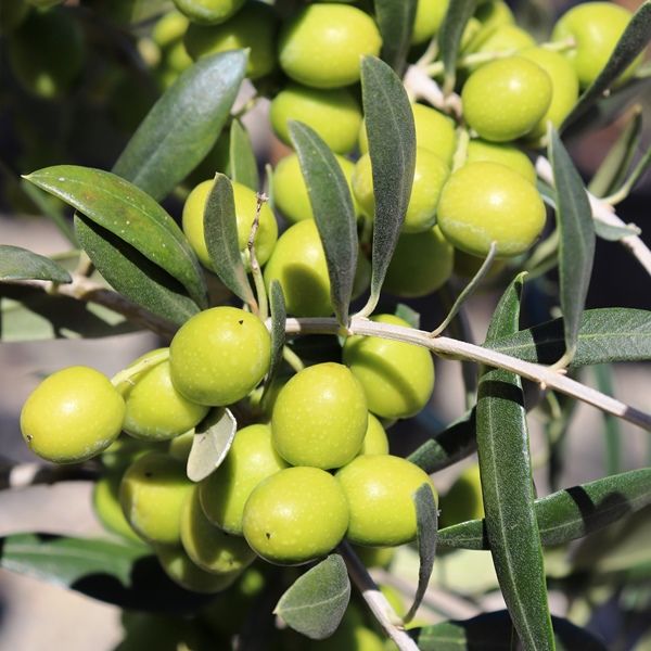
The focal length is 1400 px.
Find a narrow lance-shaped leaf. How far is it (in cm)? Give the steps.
Pixel: (512, 489)
Opposite edges: (515, 278), (528, 649)
Span in pixels = sqrt((528 - 515)^2 + (649 - 278)^2) = 371 px
Actual span: about 7.1 cm
Distance from the camera = focal length * actual span / span in pixels = 1400 * 7.1 / 371 = 26.8 cm
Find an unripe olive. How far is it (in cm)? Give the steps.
Pixel: (490, 209)
Opposite edges: (441, 196), (544, 225)
Span in pixels = sqrt((544 - 441)^2 + (225 - 196)^2) = 107 px
Actual span: about 2.1 cm
Distance from the camera = focal length * actual span / span in pixels = 1400 * 2.1 / 107 = 27.5 cm
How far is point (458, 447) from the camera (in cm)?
29.6
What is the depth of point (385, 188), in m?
0.267
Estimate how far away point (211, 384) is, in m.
0.262
